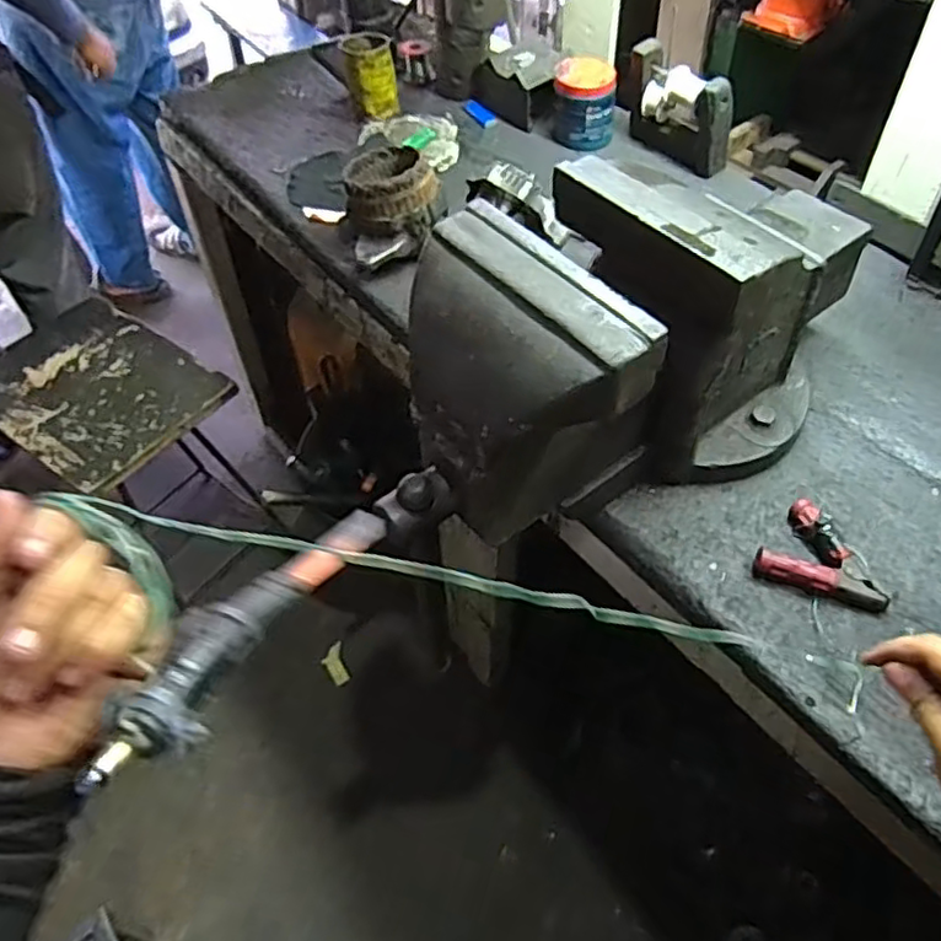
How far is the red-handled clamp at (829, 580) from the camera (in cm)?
65.3
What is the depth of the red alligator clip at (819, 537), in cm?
68.5
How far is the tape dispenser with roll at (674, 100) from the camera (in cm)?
108.8
